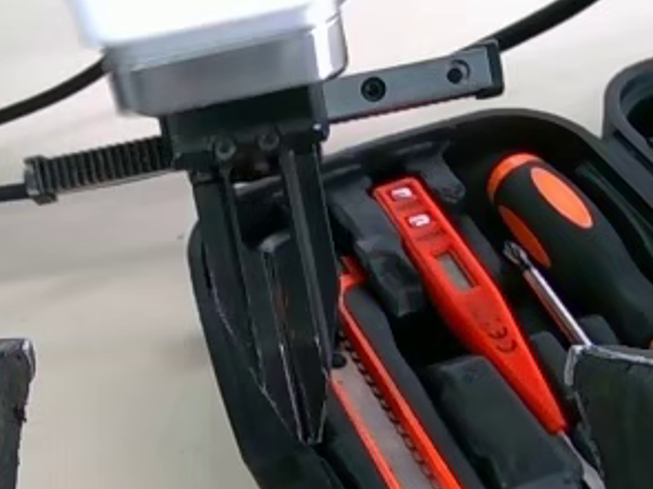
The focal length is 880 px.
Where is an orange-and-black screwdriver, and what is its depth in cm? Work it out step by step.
Position in the image: (552, 220)
Edge pixels: (558, 285), (616, 233)
Apparent size = sqrt((616 - 558)^2 + (285 - 233)^2) = 78 px
Physical size ≈ 2.3 cm
Depth = focal length * physical size / apparent size = 880 * 2.3 / 78 = 25.9 cm
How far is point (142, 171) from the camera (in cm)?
23.3
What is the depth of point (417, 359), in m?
0.254
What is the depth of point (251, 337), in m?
0.219
